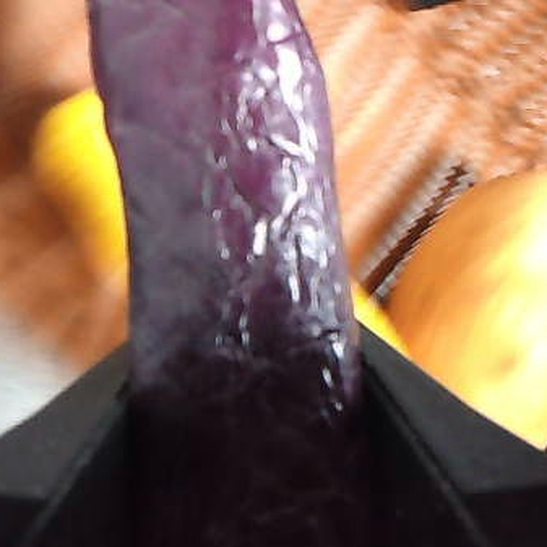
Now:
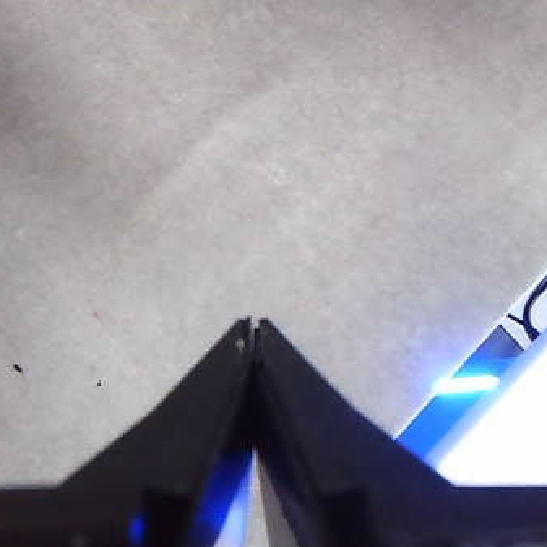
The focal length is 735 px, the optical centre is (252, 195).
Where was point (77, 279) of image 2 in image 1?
out of view
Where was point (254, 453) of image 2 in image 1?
on the gripper
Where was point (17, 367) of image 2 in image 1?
out of view
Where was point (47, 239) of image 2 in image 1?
out of view
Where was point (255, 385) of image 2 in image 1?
on the gripper
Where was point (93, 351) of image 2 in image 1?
out of view
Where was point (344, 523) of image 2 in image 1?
on the gripper
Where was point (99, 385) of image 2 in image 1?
out of view
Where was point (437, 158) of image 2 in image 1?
out of view
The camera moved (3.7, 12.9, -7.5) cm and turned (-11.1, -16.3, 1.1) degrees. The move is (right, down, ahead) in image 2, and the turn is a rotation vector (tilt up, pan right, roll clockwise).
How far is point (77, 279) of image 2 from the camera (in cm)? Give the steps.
Match in image 1: out of view, so can't triangulate
Estimated depth ~ 36.5 cm
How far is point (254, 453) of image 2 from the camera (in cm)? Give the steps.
Match in image 1: it moves with the camera, so can't triangulate
Estimated depth ~ 12.2 cm
